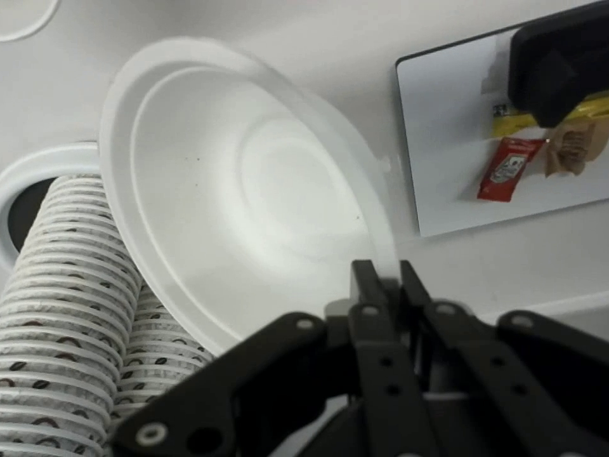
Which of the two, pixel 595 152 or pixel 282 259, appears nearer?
pixel 282 259

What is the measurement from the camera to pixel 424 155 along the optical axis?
0.399 metres

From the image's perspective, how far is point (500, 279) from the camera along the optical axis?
453mm

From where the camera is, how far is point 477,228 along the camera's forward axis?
48.3 centimetres

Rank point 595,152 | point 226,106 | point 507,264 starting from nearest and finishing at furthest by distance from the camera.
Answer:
point 226,106 < point 595,152 < point 507,264

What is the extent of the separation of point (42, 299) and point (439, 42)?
12.51 inches

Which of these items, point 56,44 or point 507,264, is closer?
point 56,44

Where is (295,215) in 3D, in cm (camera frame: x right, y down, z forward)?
(-0.4, -0.6, 22.3)

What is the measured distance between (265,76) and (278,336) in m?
0.079

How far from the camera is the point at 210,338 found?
22.9cm

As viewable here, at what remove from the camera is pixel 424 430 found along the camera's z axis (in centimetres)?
7.6

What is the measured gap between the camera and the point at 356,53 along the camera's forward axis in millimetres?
331

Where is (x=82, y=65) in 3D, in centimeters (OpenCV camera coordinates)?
(-15.6, -11.5, 32.7)

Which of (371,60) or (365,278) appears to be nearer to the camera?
(365,278)

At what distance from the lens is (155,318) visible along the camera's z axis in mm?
372

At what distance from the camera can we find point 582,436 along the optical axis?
7.5 centimetres

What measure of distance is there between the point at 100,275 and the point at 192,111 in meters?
0.179

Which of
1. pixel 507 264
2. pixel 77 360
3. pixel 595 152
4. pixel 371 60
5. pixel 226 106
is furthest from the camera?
pixel 507 264

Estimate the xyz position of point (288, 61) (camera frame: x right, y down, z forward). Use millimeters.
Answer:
(-12, -119, 332)

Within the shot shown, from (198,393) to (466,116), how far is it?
337 mm

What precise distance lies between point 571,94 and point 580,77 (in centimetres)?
2.3

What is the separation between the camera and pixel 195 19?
0.306 meters

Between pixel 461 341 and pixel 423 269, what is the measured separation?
1.272 ft
